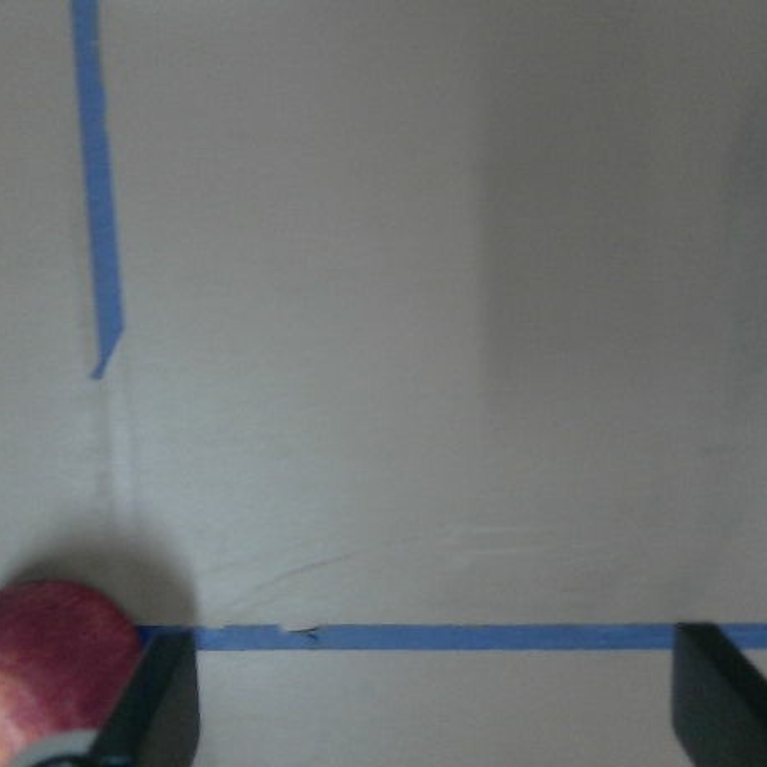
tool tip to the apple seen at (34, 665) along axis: 8.7 cm.
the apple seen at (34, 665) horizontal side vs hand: Left.
